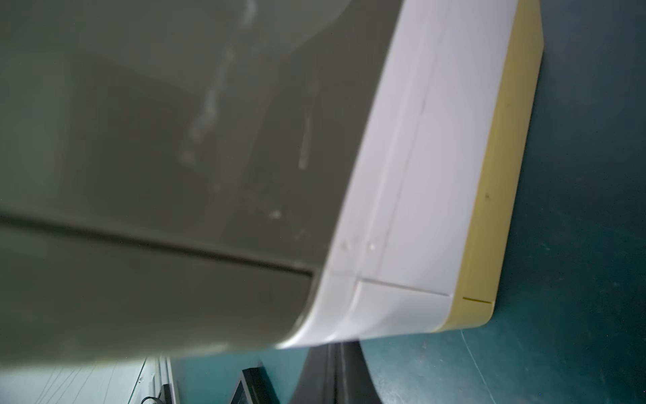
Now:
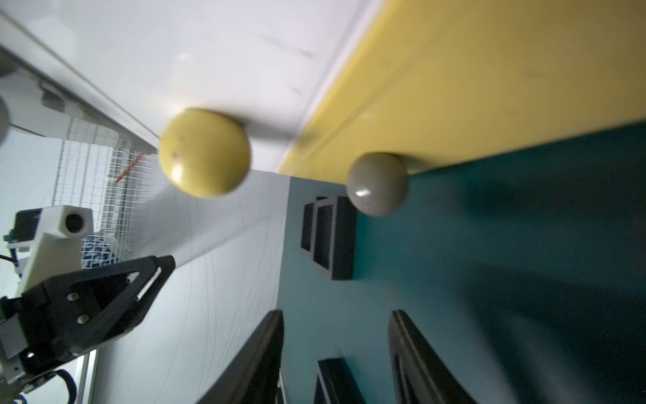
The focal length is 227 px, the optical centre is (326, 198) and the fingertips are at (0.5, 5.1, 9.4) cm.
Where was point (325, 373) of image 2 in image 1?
[246, 380]
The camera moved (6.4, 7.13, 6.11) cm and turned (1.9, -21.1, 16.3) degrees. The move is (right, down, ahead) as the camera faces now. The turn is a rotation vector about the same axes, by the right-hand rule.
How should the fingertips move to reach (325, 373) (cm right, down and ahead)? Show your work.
Same point in image 1: (246, 380)
Lens distortion: small, but non-square pixels can throw off triangulation
Depth by eye ~ 18.8 cm
Right of the camera ~ -0.2 cm
Down from the camera ~ 13.6 cm
From the fingertips = (right, down, depth) - fingertips = (-0.2, 13.6, 18.8) - (0.5, 5.1, 9.4) = (-0.7, 8.5, 9.4) cm
Would closing now pinch that exact spot? no
